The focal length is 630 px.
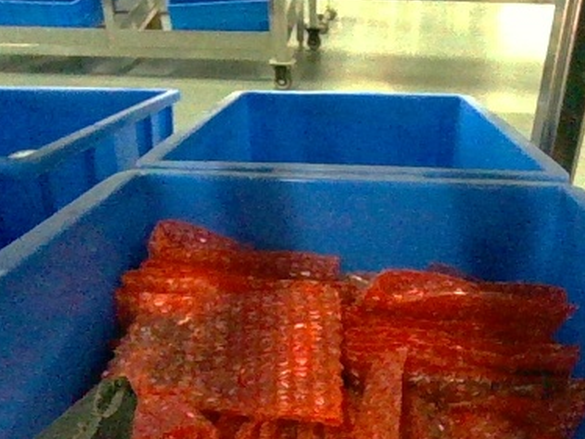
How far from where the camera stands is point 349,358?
368mm

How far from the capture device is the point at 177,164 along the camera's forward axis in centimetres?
51.5

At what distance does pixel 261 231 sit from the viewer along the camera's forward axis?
50.0 cm

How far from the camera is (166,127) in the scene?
0.912 meters

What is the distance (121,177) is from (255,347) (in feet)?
0.603

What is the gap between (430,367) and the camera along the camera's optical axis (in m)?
0.372

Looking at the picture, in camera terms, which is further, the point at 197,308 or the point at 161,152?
the point at 161,152

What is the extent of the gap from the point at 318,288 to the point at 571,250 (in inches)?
6.96

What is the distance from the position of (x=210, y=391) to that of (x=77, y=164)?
1.201 feet

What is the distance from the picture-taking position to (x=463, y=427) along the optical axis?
1.155 feet

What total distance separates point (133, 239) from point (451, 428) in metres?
0.262

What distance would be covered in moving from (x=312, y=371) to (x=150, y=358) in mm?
96

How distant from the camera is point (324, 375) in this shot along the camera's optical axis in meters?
0.344

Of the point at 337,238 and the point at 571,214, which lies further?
the point at 337,238

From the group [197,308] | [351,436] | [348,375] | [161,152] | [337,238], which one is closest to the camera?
[351,436]

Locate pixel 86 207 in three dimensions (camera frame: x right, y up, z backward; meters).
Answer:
(-0.130, 0.007, -0.407)

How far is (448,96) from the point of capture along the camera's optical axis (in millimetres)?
907

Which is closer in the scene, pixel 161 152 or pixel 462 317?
pixel 462 317

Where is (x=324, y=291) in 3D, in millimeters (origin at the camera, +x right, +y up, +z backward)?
(21, -48, -418)

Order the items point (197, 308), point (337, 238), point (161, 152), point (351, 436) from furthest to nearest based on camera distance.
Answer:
point (161, 152)
point (337, 238)
point (197, 308)
point (351, 436)

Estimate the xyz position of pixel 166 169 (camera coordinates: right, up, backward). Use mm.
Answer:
(-99, 39, -507)

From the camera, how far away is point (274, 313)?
396 mm

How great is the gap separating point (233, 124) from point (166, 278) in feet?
1.434
